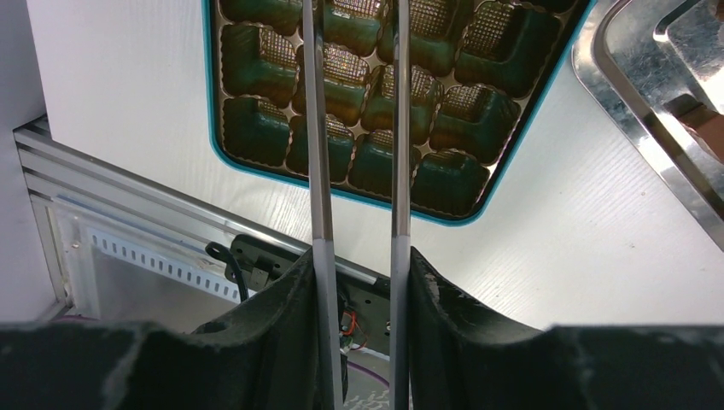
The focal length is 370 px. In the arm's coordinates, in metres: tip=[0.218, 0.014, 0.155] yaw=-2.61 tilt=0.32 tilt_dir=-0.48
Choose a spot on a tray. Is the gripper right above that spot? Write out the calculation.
Tray: at (486, 44)
Spot straight below the gripper: (392, 138)
Gap right in the image: about 0.052 m
Gap up in the image: about 0.053 m
Image right, in the arm's axes = (cos(yaw), sin(yaw)) = (cos(-2.61), sin(-2.61)) = (-0.862, -0.507)
Image up, in the arm's axes = (-sin(yaw), cos(yaw)) = (0.507, -0.862)
Move = gap right * image right + gap up * image up = 0.052 * (-0.862, -0.507) + 0.053 * (0.507, -0.862) = (-0.018, -0.072) m
Goal = tip + move = (0.218, 0.014) + (-0.018, -0.072) = (0.200, -0.058) m
Distance to move = sqrt((-0.018)^2 + (-0.072)^2) = 0.074 m
Lined up (within 0.02 m)? 0.074 >= 0.02, so no
